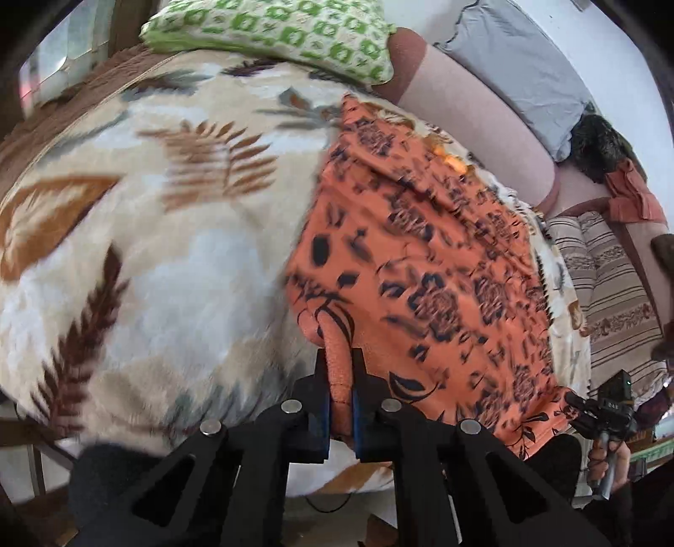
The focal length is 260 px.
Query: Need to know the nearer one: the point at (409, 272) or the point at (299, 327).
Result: point at (299, 327)
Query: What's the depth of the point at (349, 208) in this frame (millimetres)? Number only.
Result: 231
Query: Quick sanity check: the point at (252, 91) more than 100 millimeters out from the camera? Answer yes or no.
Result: yes
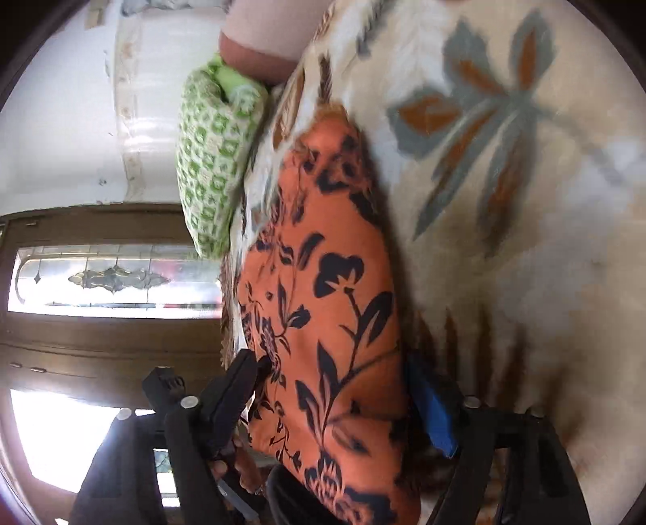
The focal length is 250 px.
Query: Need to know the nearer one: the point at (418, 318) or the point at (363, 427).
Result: point at (363, 427)
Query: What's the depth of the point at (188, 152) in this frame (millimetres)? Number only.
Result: 456
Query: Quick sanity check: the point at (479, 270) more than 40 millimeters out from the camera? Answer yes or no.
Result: yes
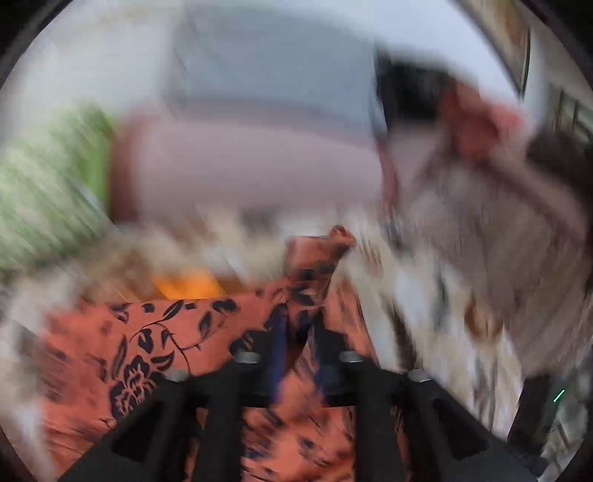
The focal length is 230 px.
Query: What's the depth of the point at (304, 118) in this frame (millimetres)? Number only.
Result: 509
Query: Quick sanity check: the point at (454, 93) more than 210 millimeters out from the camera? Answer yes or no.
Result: yes
